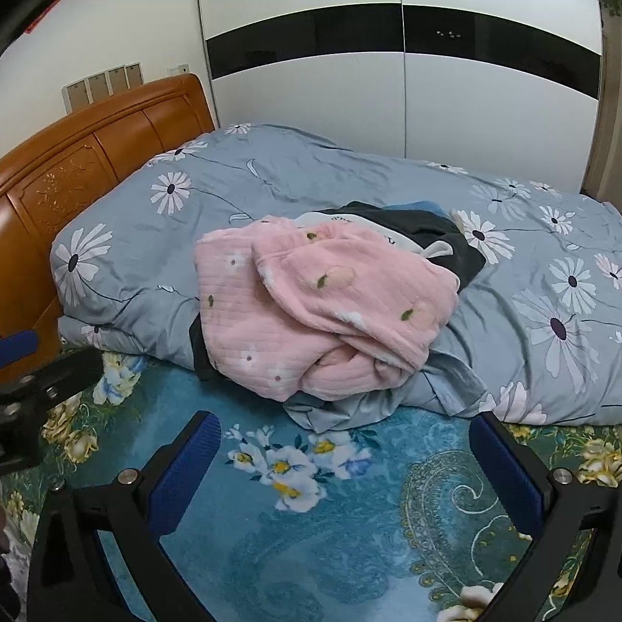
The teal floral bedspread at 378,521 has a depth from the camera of 13.2in.
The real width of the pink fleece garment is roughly 9.9in.
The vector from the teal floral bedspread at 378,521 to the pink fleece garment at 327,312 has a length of 11.4in.
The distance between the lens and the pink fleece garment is 14.0in.
